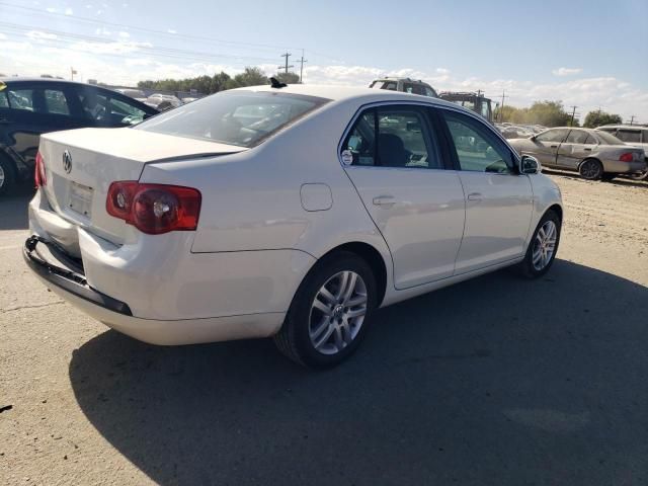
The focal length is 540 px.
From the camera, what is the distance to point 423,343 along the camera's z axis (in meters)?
3.88

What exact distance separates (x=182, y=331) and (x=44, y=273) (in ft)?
3.16

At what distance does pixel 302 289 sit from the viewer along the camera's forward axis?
3033 mm

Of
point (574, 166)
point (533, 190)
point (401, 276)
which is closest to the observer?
point (401, 276)

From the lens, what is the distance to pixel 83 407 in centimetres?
281

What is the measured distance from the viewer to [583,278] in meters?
5.71

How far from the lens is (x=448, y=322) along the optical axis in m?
4.29

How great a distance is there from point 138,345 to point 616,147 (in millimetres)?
15335

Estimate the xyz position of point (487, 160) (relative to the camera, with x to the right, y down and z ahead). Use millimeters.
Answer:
(1362, -687, 4535)

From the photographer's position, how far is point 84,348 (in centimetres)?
342

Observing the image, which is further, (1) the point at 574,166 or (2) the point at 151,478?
(1) the point at 574,166

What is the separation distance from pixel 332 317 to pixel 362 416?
65 centimetres

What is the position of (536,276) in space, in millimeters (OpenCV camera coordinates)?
(2158, 345, 5539)

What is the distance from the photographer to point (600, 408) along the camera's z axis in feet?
10.4

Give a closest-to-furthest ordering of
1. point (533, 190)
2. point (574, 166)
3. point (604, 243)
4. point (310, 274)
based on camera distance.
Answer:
point (310, 274) → point (533, 190) → point (604, 243) → point (574, 166)

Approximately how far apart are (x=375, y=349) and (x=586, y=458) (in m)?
1.44

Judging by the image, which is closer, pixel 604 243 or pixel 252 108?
pixel 252 108

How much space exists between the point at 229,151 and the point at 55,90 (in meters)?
6.24

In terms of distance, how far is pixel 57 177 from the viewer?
3.19 m

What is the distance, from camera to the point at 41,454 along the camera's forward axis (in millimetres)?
2443

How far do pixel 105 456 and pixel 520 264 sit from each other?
4223mm

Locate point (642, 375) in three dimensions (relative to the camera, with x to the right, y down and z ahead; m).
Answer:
(2.13, 0.88, 3.64)

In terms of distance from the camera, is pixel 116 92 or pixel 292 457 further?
pixel 116 92
